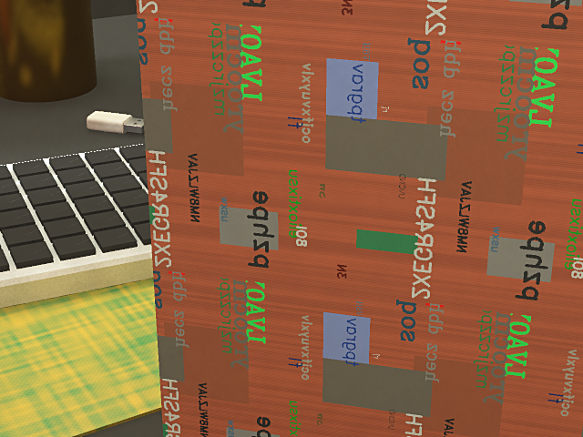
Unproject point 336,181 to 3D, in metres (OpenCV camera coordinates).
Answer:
(0.010, -0.008, 0.255)

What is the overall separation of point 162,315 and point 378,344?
0.179 feet

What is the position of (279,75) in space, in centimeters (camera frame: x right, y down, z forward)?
(-0.3, -3.1, 24.8)

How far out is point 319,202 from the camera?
25.8 centimetres

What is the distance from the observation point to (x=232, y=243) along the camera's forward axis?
0.27 m

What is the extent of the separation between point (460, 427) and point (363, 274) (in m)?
0.05

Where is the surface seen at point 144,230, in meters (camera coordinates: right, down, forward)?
(-0.068, 0.006, 0.525)

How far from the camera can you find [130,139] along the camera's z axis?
672 millimetres

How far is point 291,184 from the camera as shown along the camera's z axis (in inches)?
10.17

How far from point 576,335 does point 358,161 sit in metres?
0.06

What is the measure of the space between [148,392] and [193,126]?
20.1 cm

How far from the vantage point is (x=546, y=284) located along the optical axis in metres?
0.25

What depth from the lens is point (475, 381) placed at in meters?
0.27

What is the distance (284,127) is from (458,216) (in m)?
0.04

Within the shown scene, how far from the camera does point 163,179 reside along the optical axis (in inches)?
10.48

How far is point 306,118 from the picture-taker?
25.0 centimetres

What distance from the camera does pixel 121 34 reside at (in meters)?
0.86

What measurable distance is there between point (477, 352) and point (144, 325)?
240mm
